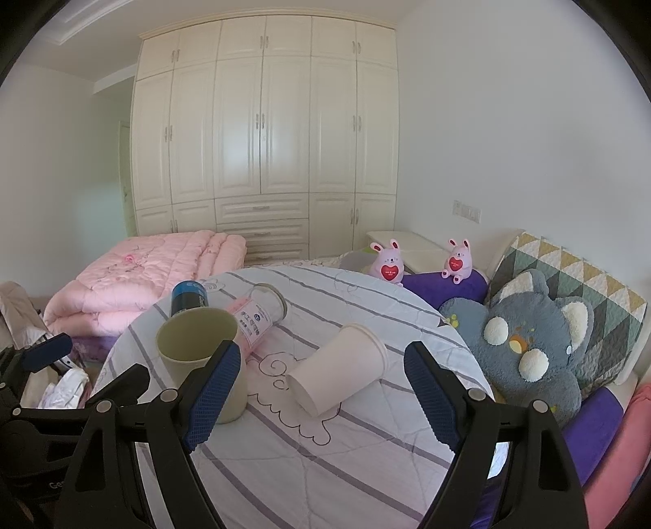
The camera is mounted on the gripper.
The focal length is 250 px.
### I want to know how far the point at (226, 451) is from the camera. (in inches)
7.1 in

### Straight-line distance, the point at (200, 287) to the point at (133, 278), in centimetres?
75.9 cm

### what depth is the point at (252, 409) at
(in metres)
0.231 m

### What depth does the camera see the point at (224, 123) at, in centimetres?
163.7 cm

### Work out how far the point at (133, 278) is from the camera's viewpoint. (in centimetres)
84.7 cm

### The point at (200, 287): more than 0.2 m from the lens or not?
yes

